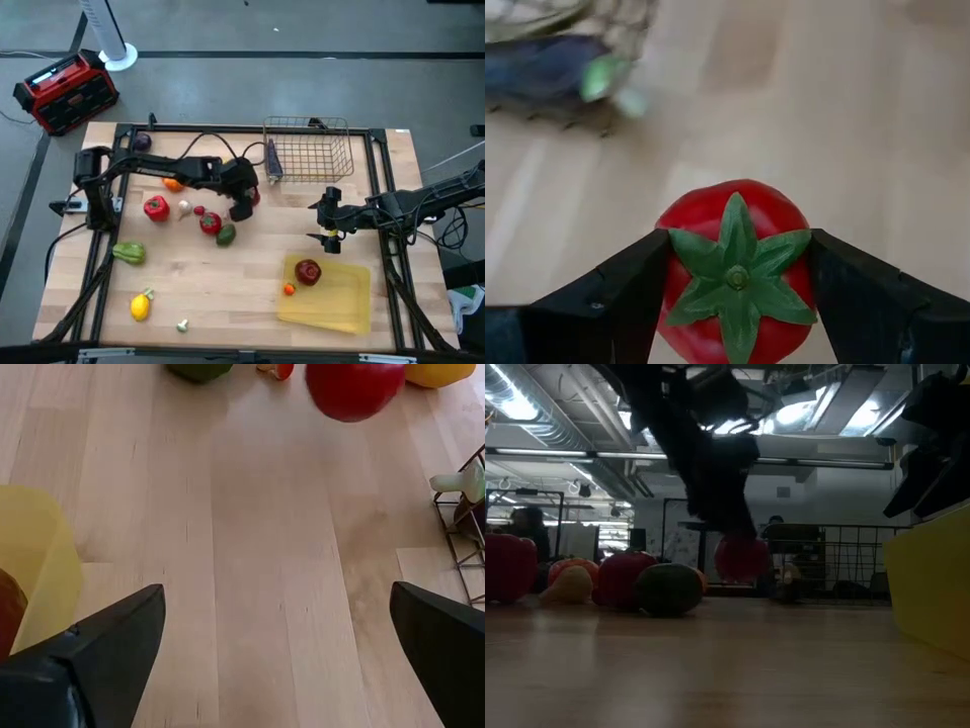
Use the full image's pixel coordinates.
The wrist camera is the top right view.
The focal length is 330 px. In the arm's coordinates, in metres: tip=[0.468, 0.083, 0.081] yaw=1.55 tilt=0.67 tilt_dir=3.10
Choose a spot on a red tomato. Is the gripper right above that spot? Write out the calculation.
Red tomato: pixel (733, 265)
Where the gripper would land: (741, 242)
Offset right in the image ≈ -0.004 m
Offset up in the image ≈ -0.009 m
Image right, in the arm's axes = (cos(yaw), sin(yaw)) = (cos(1.55), sin(1.55)) = (0.021, 1.000)
Image up, in the arm's axes = (-sin(yaw), cos(yaw)) = (-1.000, 0.021)
Move = offset right * image right + offset up * image up = -0.004 * (0.021, 1.000) + (-0.009) * (-1.000, 0.021) = (0.009, -0.004) m
New position = tip + move = (0.468, 0.083) + (0.009, -0.004) = (0.477, 0.079) m
Distance to move = sqrt(0.009^2 + (-0.004)^2) = 0.010 m
Lined up (within 0.02 m)? 0.010 < 0.02, so yes
